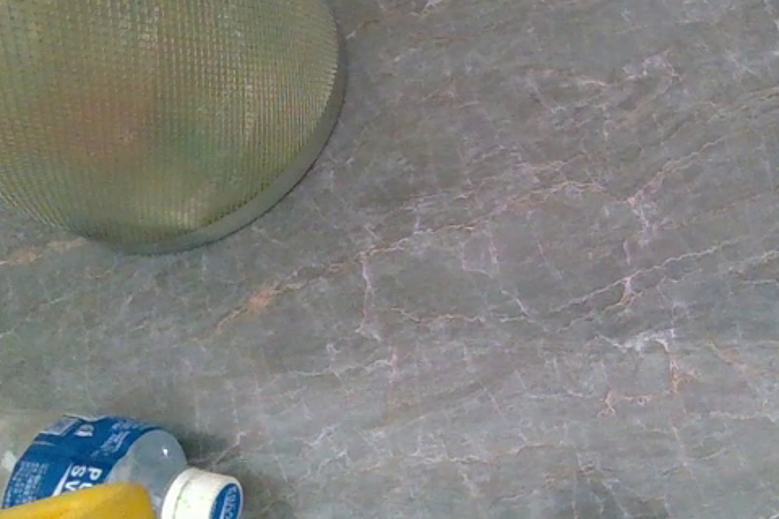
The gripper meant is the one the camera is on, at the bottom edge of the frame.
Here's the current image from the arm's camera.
lateral correction for the blue-labelled bottle seen at (x=98, y=467) - left 16.0 cm
the blue-labelled bottle seen at (x=98, y=467) along-axis distance ahead of gripper - 13.8 cm
